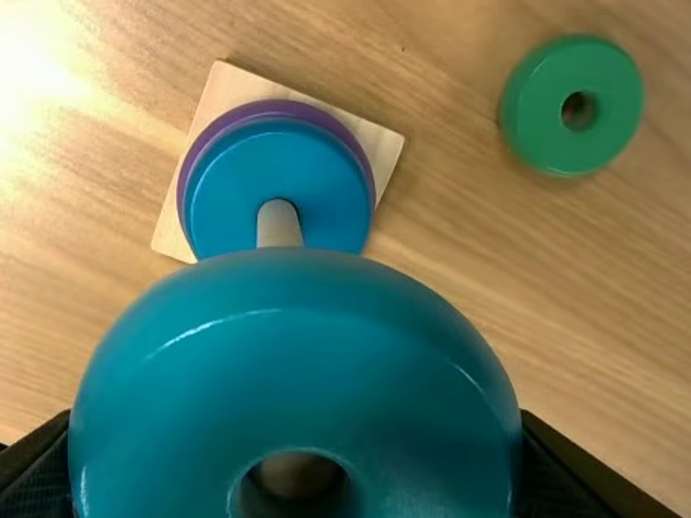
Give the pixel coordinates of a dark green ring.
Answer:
(550, 142)

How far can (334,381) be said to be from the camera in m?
0.074

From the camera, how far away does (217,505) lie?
7.8 cm

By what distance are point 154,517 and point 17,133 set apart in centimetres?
21.5

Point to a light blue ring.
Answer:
[292,318]

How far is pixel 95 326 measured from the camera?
272 mm

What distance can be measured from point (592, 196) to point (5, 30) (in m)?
0.268

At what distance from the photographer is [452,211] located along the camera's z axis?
0.275m

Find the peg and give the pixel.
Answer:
(279, 225)

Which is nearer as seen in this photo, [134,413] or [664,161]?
[134,413]

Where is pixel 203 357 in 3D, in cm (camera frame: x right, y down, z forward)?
(-1.7, 1.2, 7.1)

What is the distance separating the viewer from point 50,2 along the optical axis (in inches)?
8.67

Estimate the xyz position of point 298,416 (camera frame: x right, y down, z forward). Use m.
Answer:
(-0.006, 0.020, 0.075)

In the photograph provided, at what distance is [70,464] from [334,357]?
41mm

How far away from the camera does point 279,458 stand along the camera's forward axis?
0.088 meters

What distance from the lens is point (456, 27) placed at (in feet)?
0.807

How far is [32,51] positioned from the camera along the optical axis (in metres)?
0.226

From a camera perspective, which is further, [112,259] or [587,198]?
[587,198]

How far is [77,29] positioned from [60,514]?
0.679ft

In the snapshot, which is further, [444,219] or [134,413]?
[444,219]
